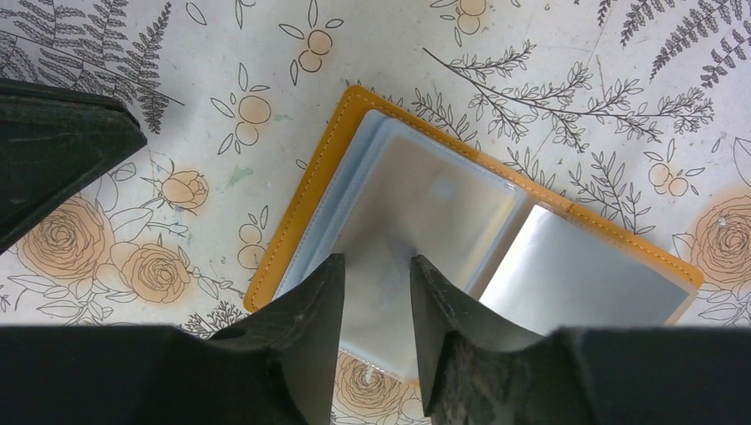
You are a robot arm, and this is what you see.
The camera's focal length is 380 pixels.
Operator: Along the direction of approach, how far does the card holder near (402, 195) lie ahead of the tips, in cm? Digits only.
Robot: 2.3
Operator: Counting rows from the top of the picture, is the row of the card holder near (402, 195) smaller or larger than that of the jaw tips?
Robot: smaller
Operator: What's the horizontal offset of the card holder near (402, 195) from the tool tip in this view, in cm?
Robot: right 1.0
